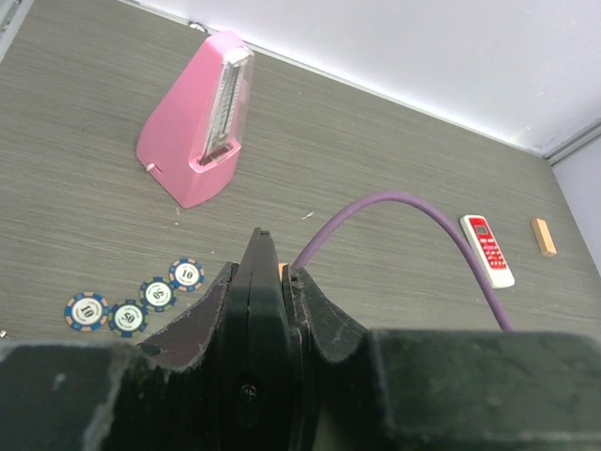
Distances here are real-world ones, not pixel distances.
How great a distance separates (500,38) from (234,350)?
2.850ft

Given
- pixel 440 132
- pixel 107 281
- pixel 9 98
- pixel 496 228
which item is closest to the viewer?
pixel 107 281

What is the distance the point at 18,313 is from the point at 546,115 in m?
1.049

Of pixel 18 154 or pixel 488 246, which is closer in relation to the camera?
pixel 18 154

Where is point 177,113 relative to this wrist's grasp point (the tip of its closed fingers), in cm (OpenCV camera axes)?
(-12.1, -14.0, 28.1)

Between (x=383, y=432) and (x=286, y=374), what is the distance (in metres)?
0.051

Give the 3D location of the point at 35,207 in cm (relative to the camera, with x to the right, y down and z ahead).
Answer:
(-28.7, -2.0, 41.7)

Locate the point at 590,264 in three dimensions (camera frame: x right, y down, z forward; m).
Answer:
(0.595, 0.081, 0.868)

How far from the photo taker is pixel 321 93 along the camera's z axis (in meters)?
0.746

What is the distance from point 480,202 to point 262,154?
450 millimetres

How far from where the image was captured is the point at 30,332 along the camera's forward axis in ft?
1.184

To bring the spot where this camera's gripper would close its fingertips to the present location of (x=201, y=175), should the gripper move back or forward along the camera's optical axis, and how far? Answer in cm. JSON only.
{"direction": "forward", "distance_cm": 31.5}

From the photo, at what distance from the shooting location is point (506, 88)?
86.9cm

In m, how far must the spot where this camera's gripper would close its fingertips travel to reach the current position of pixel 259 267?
0.029

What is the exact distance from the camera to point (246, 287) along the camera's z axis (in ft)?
0.340

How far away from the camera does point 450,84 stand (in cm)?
85.2

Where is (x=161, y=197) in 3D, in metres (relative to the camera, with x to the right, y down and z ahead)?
(-0.174, -0.034, 0.493)

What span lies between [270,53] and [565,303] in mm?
706

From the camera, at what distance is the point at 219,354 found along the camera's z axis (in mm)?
71

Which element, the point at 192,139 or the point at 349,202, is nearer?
the point at 192,139

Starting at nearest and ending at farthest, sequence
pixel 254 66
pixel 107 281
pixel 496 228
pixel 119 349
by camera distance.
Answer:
pixel 119 349, pixel 107 281, pixel 254 66, pixel 496 228

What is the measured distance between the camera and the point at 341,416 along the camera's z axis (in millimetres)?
47

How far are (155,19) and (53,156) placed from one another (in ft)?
1.068

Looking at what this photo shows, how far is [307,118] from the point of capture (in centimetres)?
69.2

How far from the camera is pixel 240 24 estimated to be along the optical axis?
2.344 feet

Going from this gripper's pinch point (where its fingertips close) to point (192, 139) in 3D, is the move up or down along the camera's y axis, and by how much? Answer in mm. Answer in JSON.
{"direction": "up", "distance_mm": 112}
